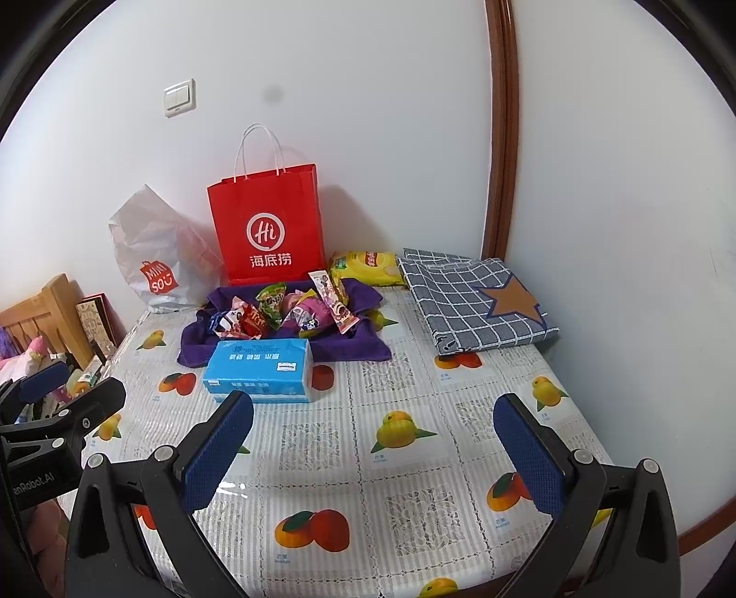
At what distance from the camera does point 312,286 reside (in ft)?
1.973

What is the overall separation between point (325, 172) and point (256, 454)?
59.0 cm

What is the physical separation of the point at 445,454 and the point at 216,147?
29.88 inches

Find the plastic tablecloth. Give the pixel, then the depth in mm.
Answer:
(232, 489), 265 mm

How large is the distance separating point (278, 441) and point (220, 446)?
292 millimetres

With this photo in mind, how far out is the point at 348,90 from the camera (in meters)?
0.495

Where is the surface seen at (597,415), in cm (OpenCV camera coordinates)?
(41.0, 18.8, 37.4)

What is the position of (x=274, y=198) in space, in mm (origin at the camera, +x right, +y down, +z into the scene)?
(-193, -222, 496)

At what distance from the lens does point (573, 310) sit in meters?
0.459

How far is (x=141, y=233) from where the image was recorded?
1.374 ft

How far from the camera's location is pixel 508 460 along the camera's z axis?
297 millimetres

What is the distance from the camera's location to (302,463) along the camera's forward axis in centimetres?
30.3

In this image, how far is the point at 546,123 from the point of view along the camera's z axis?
422mm

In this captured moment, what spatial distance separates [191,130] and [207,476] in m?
0.742

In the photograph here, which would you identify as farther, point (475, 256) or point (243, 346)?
point (475, 256)

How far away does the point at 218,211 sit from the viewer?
1.623 ft

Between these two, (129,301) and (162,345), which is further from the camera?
(129,301)

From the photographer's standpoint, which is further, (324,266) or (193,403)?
(324,266)
